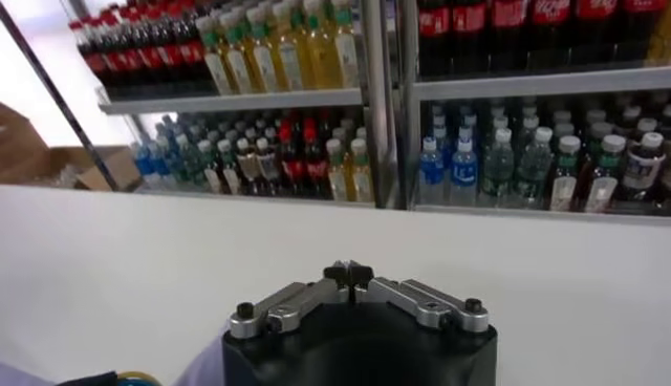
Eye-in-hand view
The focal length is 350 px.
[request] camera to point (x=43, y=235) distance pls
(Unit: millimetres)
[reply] 412 mm
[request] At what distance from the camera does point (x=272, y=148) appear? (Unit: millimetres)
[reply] 1010 mm
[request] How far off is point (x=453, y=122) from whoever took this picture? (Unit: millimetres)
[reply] 945 mm
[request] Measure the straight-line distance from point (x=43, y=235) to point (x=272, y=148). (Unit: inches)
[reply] 25 in
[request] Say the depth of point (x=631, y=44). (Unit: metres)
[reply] 0.63 m
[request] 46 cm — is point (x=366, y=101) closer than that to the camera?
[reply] No
